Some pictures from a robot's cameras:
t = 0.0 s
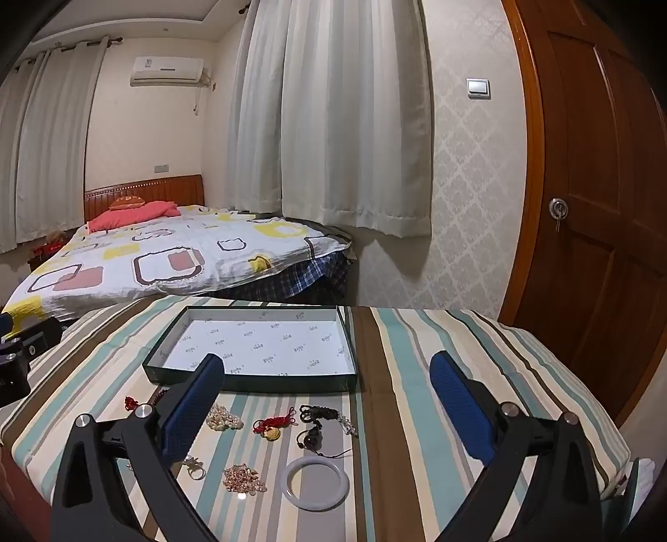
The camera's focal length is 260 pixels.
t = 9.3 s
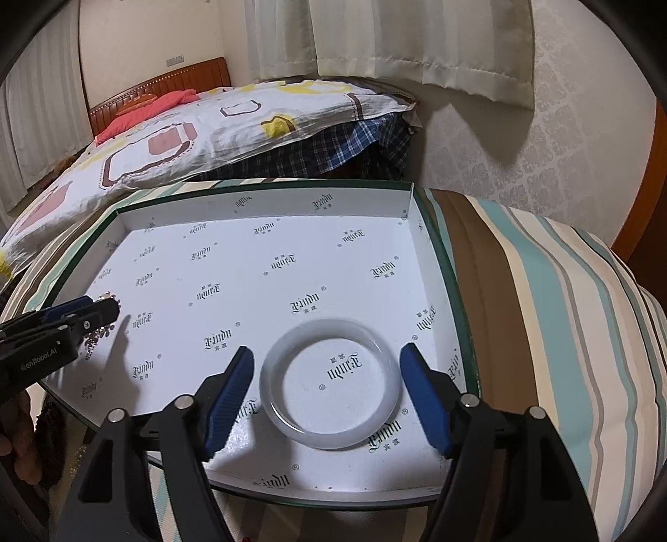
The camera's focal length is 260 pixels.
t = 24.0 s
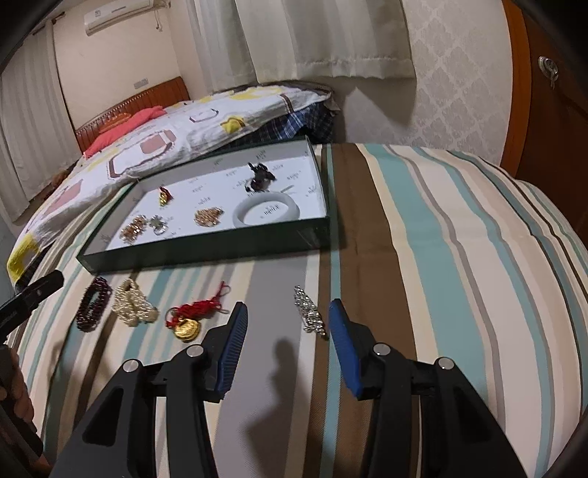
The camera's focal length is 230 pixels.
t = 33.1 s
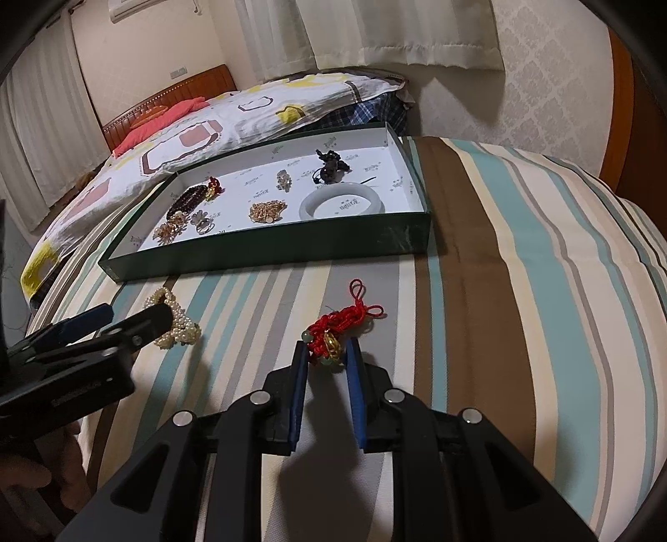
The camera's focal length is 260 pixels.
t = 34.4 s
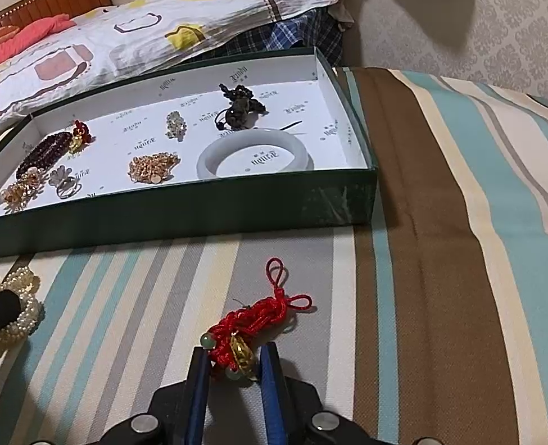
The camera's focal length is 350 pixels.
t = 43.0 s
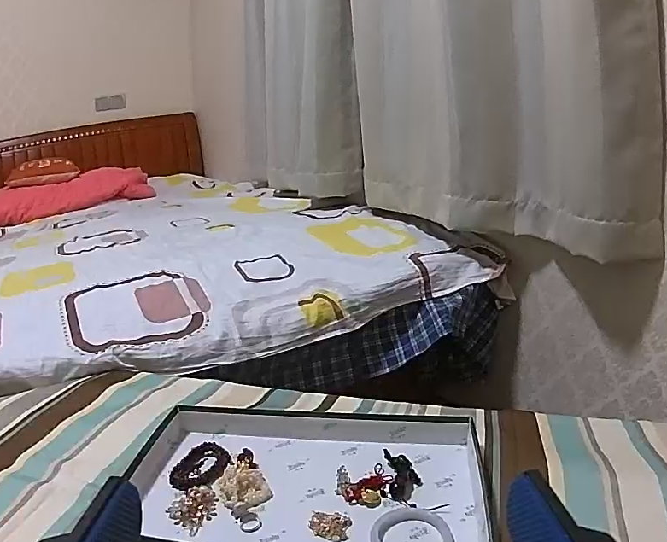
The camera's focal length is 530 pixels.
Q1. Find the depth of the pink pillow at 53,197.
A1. It's 2049 mm away.

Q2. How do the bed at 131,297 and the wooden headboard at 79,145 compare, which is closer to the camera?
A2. It looks like the bed is nearer.

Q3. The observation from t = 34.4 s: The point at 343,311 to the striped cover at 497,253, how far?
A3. That's roughly 90 mm.

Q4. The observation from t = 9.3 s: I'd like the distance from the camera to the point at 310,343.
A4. Approximately 139 mm.

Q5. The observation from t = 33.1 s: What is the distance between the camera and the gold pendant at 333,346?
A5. Roughly 121 mm.

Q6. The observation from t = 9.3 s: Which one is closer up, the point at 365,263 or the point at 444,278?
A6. Pretty sure it's the point at 444,278.

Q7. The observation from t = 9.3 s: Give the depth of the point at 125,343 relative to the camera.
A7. Estimated at 141 mm.

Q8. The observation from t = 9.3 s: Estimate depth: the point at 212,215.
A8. I'd say 225 mm.

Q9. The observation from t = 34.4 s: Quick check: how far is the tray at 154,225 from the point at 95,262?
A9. 42 mm or so.

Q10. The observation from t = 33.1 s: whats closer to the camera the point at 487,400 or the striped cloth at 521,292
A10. Going with the point at 487,400.

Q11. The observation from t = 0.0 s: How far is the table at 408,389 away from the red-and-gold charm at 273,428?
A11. About 202 mm, straight-line.

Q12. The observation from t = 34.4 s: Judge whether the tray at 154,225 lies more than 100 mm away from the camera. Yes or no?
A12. yes

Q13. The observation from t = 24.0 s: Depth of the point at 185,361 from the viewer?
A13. 65 mm, roughly.

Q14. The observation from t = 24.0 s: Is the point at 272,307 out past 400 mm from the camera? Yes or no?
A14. no

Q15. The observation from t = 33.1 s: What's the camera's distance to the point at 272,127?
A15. Around 600 mm.

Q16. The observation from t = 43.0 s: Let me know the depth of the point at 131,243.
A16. Somewhere near 1294 mm.

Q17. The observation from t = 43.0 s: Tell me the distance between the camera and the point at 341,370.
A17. The camera is 1018 mm from the point at 341,370.

